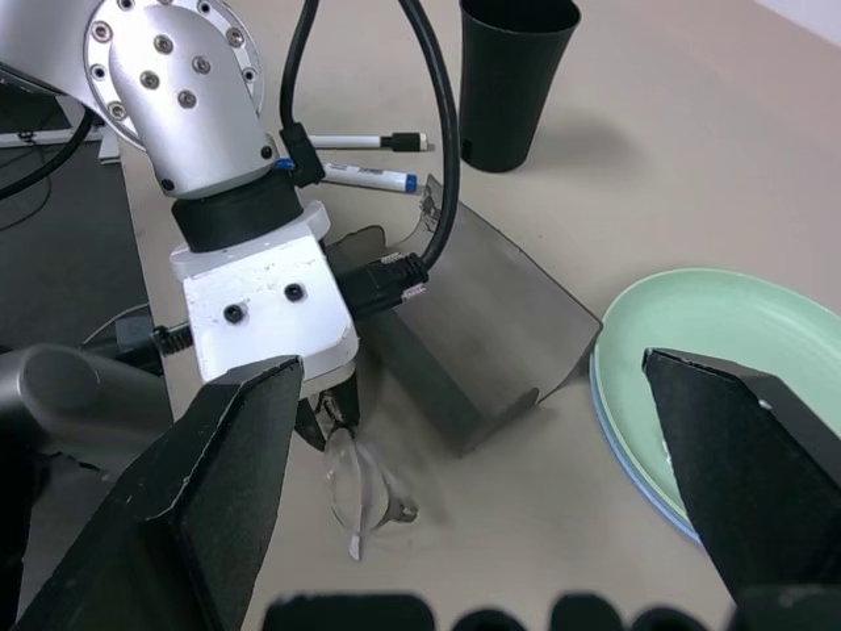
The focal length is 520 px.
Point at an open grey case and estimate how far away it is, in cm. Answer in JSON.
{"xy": [485, 329], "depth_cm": 31.1}
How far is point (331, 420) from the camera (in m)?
0.26
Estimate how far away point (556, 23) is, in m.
0.36
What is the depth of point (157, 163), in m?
0.19
